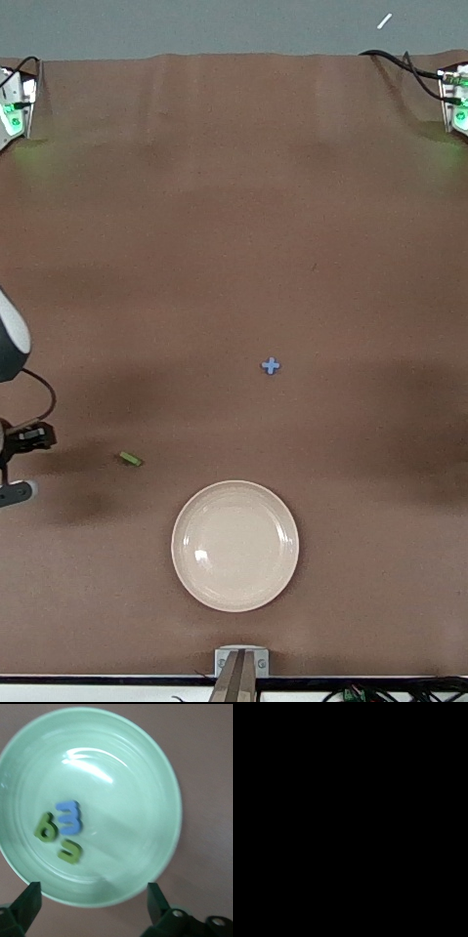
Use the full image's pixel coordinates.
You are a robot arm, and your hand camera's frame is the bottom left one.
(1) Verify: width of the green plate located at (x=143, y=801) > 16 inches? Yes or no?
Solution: No.
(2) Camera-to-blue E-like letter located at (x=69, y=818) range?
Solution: Depth: 8.2 inches.
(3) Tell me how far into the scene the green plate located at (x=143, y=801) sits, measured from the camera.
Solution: Looks like 7.6 inches.
